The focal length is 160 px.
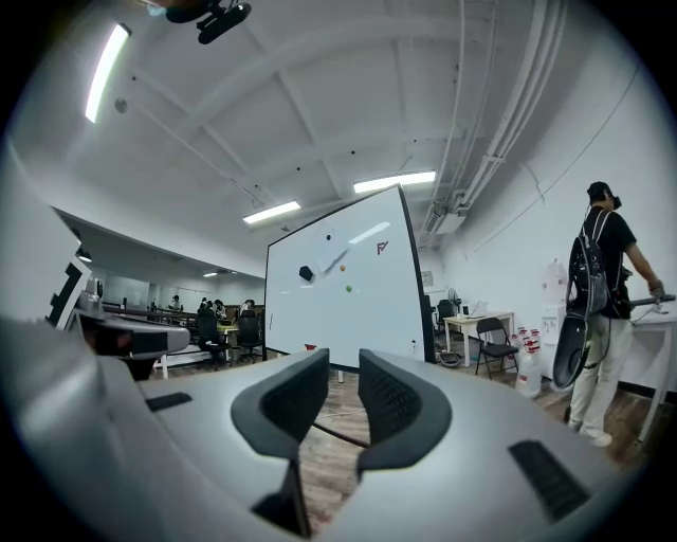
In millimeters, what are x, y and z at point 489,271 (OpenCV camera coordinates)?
(3065, 34, 2618)

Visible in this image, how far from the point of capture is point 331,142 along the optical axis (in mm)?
2359

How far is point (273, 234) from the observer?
15.794 ft

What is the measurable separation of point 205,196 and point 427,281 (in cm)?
686.5

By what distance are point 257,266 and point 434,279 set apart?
576.3 centimetres

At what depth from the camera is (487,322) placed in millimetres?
1848

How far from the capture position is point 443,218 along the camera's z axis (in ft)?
11.071

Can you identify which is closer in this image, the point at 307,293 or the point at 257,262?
the point at 307,293

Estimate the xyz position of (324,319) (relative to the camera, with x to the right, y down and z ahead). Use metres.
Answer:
(-0.097, 0.281, 0.887)

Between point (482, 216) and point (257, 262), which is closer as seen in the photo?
point (482, 216)

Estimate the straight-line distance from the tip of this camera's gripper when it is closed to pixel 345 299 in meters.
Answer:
0.729

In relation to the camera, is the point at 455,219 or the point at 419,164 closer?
the point at 419,164

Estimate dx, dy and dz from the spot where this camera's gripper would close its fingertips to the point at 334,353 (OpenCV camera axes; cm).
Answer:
(-2.8, 39.4, 69.7)

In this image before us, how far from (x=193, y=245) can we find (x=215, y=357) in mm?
2612

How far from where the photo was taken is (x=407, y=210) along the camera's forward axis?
71.6 centimetres

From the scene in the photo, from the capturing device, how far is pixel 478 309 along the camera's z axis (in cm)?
233.5

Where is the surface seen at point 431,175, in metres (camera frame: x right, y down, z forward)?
(1.342, -1.417, 2.006)

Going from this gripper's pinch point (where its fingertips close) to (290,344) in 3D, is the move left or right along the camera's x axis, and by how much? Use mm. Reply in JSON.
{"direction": "left", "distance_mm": 347}

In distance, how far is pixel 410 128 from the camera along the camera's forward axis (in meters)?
2.011

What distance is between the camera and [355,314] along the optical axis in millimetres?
774

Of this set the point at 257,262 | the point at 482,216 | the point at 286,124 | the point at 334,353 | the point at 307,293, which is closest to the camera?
the point at 334,353

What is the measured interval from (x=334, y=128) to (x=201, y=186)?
3.138 metres

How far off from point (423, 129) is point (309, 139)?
194.7 centimetres

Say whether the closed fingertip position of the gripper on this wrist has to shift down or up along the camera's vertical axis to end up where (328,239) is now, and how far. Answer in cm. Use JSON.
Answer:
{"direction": "up", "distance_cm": 24.1}

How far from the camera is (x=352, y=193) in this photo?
365.1 centimetres

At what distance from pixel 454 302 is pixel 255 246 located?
6.270 meters

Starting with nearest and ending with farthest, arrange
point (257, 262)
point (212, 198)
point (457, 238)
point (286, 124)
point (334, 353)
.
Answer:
point (334, 353)
point (286, 124)
point (212, 198)
point (457, 238)
point (257, 262)
